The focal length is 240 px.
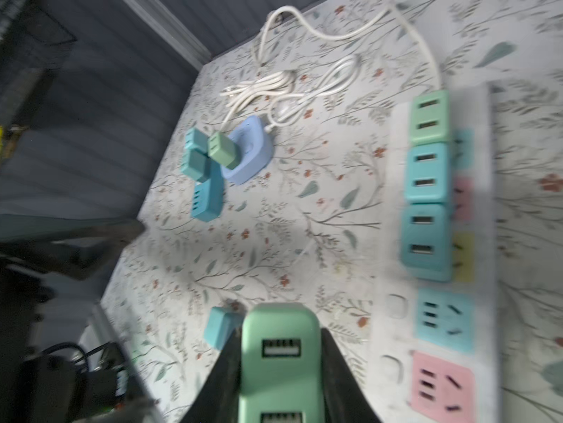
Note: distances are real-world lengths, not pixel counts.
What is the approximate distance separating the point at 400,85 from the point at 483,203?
6.85 inches

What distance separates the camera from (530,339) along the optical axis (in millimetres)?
160

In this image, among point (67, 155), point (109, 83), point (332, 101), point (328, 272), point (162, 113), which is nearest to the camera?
point (328, 272)

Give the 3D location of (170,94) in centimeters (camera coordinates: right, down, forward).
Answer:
(-34.3, -33.9, 72.7)

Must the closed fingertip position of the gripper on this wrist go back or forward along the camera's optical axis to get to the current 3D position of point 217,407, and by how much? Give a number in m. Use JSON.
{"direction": "back", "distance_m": 0.035}

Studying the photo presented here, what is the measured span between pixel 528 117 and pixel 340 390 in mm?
261

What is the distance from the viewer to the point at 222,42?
2.290 feet

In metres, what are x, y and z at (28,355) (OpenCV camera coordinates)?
(-0.161, 0.086, 0.152)

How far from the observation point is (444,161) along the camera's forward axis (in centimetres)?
15.7

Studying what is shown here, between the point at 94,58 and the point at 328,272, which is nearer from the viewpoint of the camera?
the point at 328,272

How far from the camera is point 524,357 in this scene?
159 millimetres

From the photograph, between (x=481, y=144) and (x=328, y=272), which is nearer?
(x=481, y=144)

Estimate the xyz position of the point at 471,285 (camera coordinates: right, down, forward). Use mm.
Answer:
(131, 47, 164)

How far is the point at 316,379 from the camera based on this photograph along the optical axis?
7.4 centimetres

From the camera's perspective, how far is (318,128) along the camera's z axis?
0.345 meters

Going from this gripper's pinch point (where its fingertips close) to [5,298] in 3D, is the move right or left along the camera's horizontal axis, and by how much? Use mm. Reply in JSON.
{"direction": "left", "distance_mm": 168}

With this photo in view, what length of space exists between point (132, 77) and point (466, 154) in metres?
0.787

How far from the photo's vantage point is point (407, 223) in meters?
0.158

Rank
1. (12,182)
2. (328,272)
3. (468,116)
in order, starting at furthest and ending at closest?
1. (12,182)
2. (328,272)
3. (468,116)

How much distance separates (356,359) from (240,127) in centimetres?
36.2

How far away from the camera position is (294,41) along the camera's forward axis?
0.459 metres

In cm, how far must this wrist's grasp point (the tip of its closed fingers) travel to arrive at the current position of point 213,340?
24.4

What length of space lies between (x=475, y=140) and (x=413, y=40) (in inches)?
6.97

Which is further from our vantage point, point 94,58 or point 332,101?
point 94,58

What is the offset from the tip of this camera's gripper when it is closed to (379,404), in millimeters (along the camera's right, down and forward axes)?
(72, 83, 80)

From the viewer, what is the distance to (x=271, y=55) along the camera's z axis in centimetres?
49.6

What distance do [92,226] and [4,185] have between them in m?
0.598
